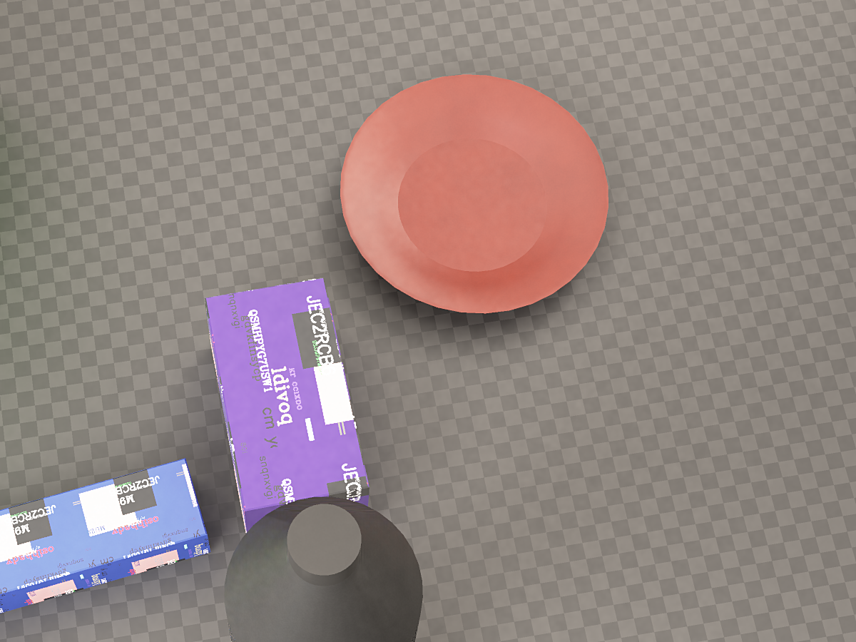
**For the box seen at (284, 397) and the bottle seen at (323, 577), how much farther from the camera is the first? Answer in cm. Number only.**
28.3

**How much deeper does the plate seen at (474, 193) sit in the image than the spot at pixel (272, 475)? Answer in cm. Number only.**
15.3

**What distance is there between the bottle seen at (323, 577) and the plate seen at (474, 193)? Answer in cm. Number only.**
46.1

**What's the distance from my viewpoint to the spot at pixel (781, 88)? Answer in cm. Number only.**
119.9

**the depth at the spot at pixel (380, 250)? Answer in cm. Number only.**
111.8

**Guess how far the spot at pixel (584, 240) is from the lens. Answer in cm. Number only.**
112.5

